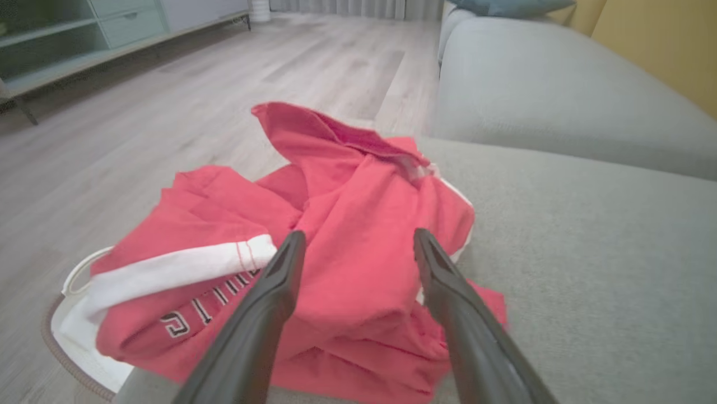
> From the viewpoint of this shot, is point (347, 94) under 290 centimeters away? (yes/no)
Yes.
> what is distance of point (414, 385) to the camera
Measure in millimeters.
About 145 millimeters.
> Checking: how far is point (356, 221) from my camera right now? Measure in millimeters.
About 152 millimeters.
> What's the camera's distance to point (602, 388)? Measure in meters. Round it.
About 0.15 meters.
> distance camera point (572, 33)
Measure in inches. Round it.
About 42 inches.
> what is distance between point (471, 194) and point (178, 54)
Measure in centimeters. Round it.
About 245 centimeters.
